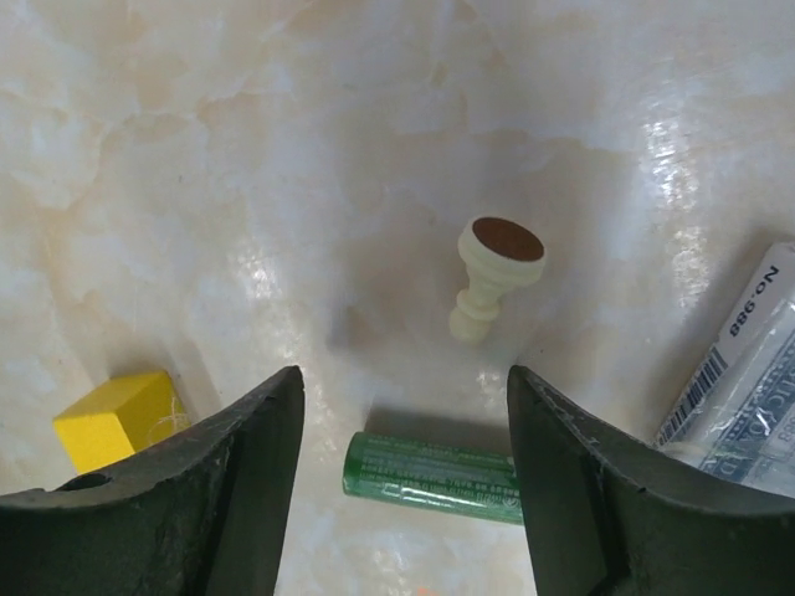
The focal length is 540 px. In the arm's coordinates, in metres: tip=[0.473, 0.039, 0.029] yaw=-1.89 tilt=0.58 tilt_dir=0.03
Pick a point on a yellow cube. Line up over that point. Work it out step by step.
Yellow cube: pixel (128, 415)
Spot straight below the gripper: (412, 364)
Error right in the image: about -0.081 m
Error up in the image: about -0.016 m
Image right, in the arm's axes = (cos(yaw), sin(yaw)) = (cos(-1.89), sin(-1.89)) = (-0.314, -0.949)
Image up, in the arm's axes = (-sin(yaw), cos(yaw)) = (0.949, -0.314)
Move = error right * image right + error up * image up = -0.081 * (-0.314, -0.949) + (-0.016) * (0.949, -0.314) = (0.010, 0.082) m
Goal = tip + move = (0.473, 0.039) + (0.010, 0.082) = (0.483, 0.121) m
Length of the move = sqrt(0.010^2 + 0.082^2) = 0.083 m
Lined up to begin with (within 0.02 m)? 0.083 >= 0.02, so no
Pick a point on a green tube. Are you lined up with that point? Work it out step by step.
Green tube: pixel (399, 471)
Spot straight below the gripper: (412, 364)
Error right in the image: about 0.000 m
Error up in the image: about -0.028 m
Image right, in the arm's axes = (cos(yaw), sin(yaw)) = (cos(-1.89), sin(-1.89)) = (-0.314, -0.949)
Image up, in the arm's axes = (-sin(yaw), cos(yaw)) = (0.949, -0.314)
Move = error right * image right + error up * image up = 0.000 * (-0.314, -0.949) + (-0.028) * (0.949, -0.314) = (-0.027, 0.009) m
Goal = tip + move = (0.473, 0.039) + (-0.027, 0.009) = (0.446, 0.048) m
Length of the move = sqrt((-0.027)^2 + 0.009^2) = 0.028 m
Lined up (within 0.02 m)? 0.028 >= 0.02, so no
